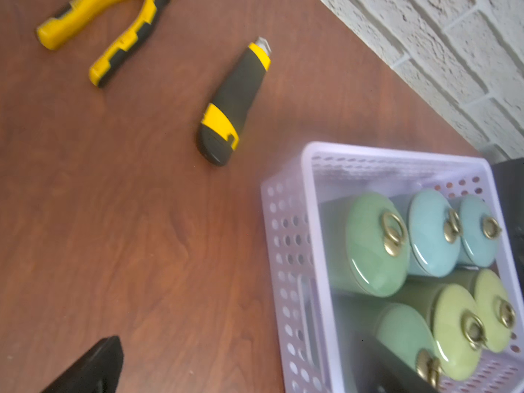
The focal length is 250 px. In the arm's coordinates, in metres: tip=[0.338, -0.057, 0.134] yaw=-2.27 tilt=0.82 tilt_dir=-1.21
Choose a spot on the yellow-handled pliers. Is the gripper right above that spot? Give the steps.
Yellow-handled pliers: at (65, 25)
Where the gripper would land: (168, 299)
Gap right in the image ≈ -0.092 m
Gap up in the image ≈ 0.188 m
Image right, in the arm's axes = (cos(yaw), sin(yaw)) = (cos(-2.27), sin(-2.27)) = (-0.644, -0.765)
Image up, in the arm's axes = (-sin(yaw), cos(yaw)) = (0.765, -0.644)
Move = gap right × image right + gap up × image up = -0.092 × (-0.644, -0.765) + 0.188 × (0.765, -0.644) = (0.203, -0.051) m
Goal = tip + move = (0.338, -0.057) + (0.203, -0.051) = (0.541, -0.108) m
Distance to move = √(0.203² + (-0.051)²) = 0.209 m
Lined up (within 0.02 m)? 0.209 ≥ 0.02, so no
